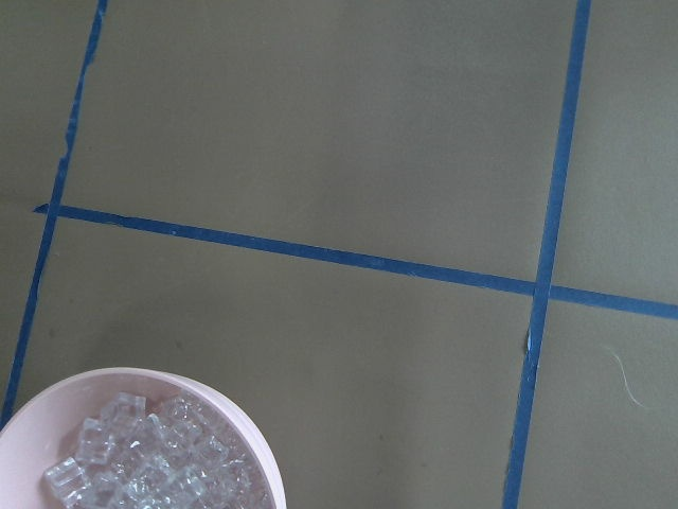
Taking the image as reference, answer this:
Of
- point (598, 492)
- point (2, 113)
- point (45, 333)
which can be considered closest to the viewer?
point (598, 492)

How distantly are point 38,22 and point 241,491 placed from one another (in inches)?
17.31

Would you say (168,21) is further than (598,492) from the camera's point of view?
Yes

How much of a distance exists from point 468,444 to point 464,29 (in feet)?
1.036

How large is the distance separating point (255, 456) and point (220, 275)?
0.158 meters

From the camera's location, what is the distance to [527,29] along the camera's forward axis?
378 millimetres

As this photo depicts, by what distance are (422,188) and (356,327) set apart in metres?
0.118

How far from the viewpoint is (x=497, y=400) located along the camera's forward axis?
353 mm

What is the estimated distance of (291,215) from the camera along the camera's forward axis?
390 millimetres

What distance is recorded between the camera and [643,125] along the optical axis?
0.358 m

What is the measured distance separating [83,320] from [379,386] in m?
0.250

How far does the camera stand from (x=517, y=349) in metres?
0.355

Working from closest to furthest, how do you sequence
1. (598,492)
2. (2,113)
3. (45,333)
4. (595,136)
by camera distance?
(598,492) → (595,136) → (45,333) → (2,113)

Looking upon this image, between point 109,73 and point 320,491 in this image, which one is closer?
point 320,491

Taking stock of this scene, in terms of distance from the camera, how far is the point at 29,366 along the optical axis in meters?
0.410

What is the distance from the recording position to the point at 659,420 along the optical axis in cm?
33.7

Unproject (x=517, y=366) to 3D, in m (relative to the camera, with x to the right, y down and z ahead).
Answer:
(0.128, 0.082, 0.353)

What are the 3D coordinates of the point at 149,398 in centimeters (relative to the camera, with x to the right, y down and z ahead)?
(-13.6, 10.4, 35.0)

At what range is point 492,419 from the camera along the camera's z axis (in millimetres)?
352

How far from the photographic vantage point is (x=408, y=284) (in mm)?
371

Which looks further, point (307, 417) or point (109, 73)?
point (109, 73)

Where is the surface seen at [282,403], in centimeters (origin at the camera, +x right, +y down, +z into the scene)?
(-4.4, 11.5, 37.5)

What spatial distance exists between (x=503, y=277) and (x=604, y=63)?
178 millimetres
